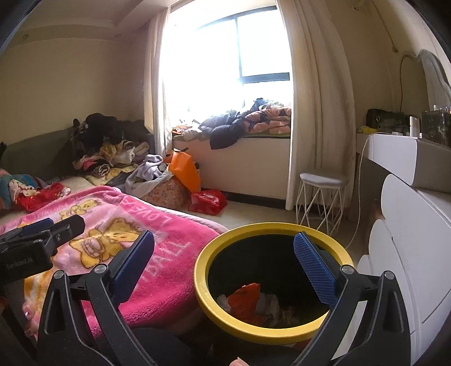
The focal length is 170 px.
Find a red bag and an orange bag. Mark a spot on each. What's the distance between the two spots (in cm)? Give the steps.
Red bag: pixel (210, 201), depth: about 157.6 cm
Orange bag: pixel (182, 167), depth: about 158.9 cm
Offset across the image: about 41.6 cm
Depth offset = 158.9 - 157.6 = 1.3 cm
Distance = sqrt(offset across the image^2 + depth offset^2) = sqrt(41.6^2 + 1.3^2) = 41.6 cm
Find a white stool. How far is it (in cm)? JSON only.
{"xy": [321, 179], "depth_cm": 92.5}
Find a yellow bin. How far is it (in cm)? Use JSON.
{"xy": [257, 253], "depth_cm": 35.9}
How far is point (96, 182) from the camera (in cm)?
136.1
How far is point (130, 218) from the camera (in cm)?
44.7
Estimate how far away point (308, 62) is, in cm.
93.8
